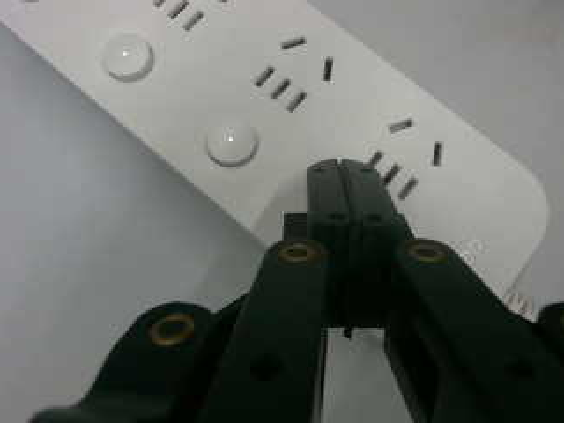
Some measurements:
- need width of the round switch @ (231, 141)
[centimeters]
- 1.4 cm
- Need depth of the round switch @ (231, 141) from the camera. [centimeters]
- 11.2 cm
